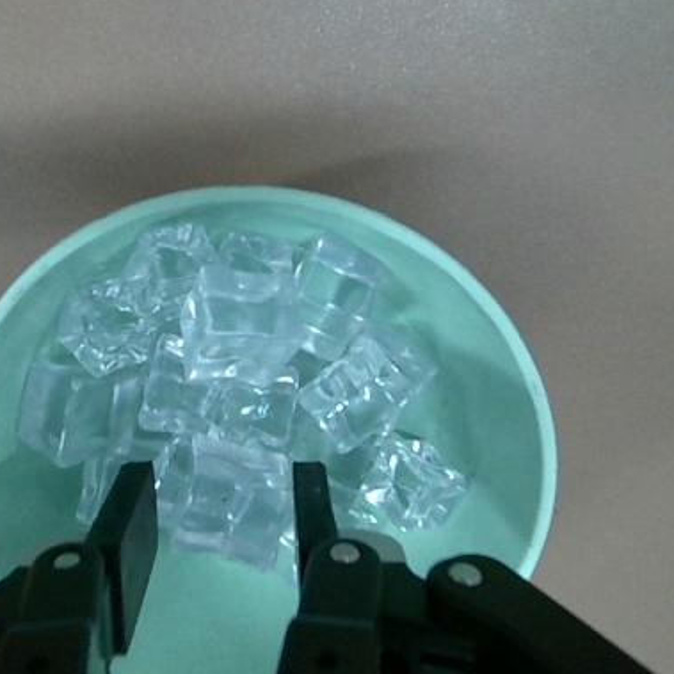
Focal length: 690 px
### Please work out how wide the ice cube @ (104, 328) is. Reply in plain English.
That'd be about 2.1 centimeters.

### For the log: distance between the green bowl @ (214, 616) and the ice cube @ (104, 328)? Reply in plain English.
Looks like 8.7 centimeters.

